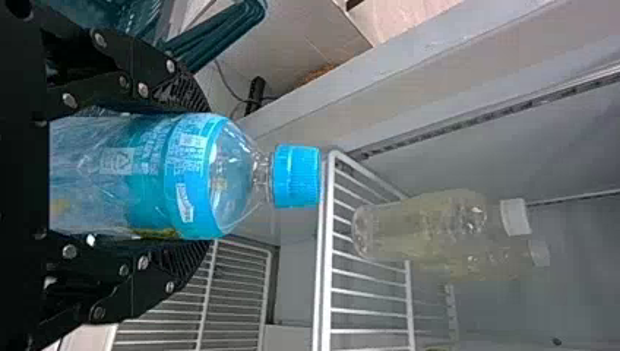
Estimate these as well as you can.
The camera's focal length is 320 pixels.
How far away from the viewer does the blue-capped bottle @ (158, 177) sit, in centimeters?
13.6 cm
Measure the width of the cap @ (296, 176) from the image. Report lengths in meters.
0.023 m
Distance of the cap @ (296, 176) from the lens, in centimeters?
15.6 cm
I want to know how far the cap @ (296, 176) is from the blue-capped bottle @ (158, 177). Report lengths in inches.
2.4 in
